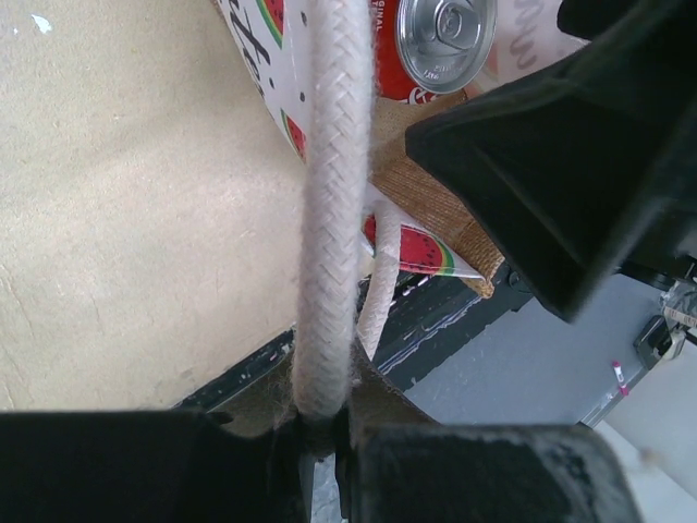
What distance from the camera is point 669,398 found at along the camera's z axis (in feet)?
5.835

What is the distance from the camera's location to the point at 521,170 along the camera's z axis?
0.109 metres

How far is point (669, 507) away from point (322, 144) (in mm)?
2758

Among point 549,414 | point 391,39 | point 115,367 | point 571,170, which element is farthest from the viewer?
point 549,414

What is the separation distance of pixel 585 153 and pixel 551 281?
0.128ft

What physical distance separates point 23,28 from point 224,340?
20.7 centimetres

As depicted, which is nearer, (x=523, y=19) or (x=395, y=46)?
(x=395, y=46)

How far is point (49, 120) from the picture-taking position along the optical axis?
0.204 metres

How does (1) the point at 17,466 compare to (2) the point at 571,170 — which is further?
(2) the point at 571,170

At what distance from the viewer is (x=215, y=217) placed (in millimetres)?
268

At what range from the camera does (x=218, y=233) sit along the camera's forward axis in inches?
10.76

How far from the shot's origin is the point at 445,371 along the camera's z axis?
0.463m

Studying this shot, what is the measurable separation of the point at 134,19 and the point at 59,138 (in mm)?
70

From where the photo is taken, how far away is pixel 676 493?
1987 mm

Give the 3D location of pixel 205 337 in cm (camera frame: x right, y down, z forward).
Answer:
(-10.5, 5.1, 29.8)

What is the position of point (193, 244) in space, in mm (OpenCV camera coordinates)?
(-102, -13, 267)

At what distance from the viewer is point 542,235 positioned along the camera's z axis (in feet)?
0.384

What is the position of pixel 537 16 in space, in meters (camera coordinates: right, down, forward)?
(0.101, -0.137, 0.230)

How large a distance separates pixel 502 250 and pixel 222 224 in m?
0.196

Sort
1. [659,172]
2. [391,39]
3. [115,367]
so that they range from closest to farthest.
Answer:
[659,172] < [391,39] < [115,367]

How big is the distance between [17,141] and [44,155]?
0.037 ft

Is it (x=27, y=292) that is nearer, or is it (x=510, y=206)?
(x=510, y=206)

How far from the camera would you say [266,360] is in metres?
0.336
